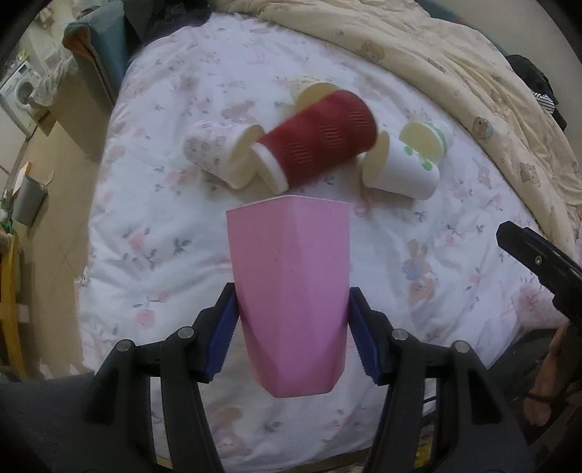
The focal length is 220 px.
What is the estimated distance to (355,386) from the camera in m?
0.169

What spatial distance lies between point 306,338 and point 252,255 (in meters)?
0.043

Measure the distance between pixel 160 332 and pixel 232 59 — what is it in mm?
462

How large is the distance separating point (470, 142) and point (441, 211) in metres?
0.213

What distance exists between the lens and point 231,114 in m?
0.280

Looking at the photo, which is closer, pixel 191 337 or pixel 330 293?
pixel 191 337

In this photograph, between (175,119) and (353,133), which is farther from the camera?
(175,119)

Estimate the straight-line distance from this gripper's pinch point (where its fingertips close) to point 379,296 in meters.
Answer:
0.128

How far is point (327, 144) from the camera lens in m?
0.205

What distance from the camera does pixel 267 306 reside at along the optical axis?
9.2 centimetres

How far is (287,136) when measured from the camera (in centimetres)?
19.9

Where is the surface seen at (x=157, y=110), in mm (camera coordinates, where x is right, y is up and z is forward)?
(-207, 189, 261)

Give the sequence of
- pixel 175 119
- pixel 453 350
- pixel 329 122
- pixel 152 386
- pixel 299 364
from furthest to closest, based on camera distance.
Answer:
pixel 175 119, pixel 329 122, pixel 152 386, pixel 299 364, pixel 453 350

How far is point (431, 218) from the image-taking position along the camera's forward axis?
0.255 metres

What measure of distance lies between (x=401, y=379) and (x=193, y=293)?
7.55 inches

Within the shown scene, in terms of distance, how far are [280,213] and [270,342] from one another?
57 millimetres

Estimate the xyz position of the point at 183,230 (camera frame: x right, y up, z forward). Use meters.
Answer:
(-0.113, 0.003, 0.213)

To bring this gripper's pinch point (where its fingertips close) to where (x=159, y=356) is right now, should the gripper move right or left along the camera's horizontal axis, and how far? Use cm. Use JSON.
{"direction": "left", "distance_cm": 4.9}

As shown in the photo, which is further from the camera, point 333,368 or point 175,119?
point 175,119

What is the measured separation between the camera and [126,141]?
0.227 metres

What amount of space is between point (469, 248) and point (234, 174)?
318mm

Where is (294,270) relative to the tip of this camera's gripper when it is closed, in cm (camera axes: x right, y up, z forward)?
(0.1, 2.0, -4.2)

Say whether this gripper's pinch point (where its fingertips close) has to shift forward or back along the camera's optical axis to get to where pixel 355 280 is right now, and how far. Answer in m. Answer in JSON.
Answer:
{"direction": "forward", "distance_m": 0.090}

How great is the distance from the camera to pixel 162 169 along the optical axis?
23.6 centimetres

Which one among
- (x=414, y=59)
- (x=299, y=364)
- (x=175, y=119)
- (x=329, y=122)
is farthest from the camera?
(x=414, y=59)

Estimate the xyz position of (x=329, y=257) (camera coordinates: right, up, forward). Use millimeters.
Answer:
(16, -10, 95)

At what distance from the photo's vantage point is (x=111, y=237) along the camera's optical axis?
0.188 m
